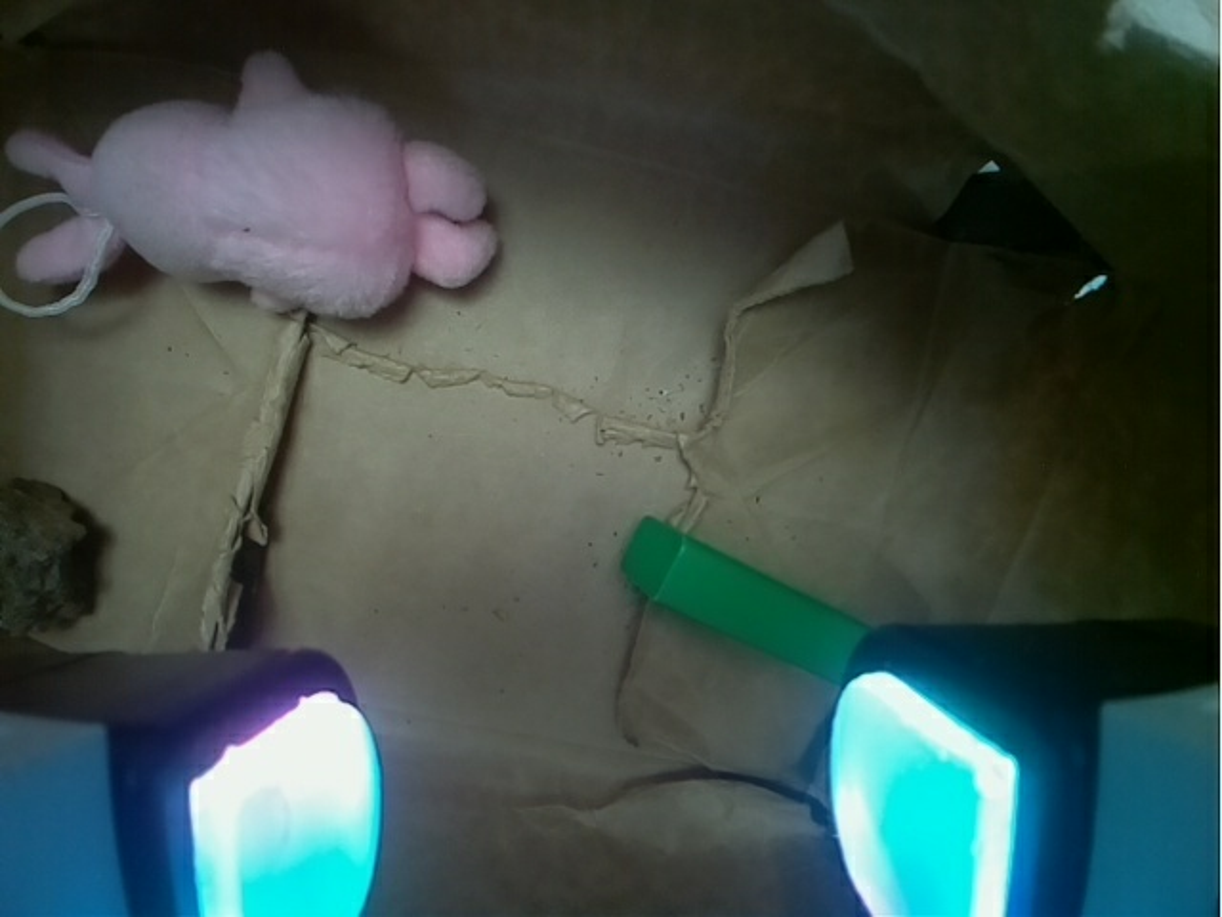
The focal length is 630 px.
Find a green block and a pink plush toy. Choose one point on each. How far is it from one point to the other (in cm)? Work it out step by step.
Green block: pixel (741, 600), depth: about 13.7 cm
Pink plush toy: pixel (270, 199), depth: about 11.8 cm
Gap in the image plane: about 12.5 cm
Depth gap = 13.7 - 11.8 = 1.9 cm
Distance = sqrt(gap in the image plane^2 + depth gap^2) = sqrt(12.5^2 + 1.9^2) = 12.6 cm
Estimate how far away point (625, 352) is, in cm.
16.7
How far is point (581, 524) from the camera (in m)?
0.172
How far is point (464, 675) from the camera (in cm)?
17.5
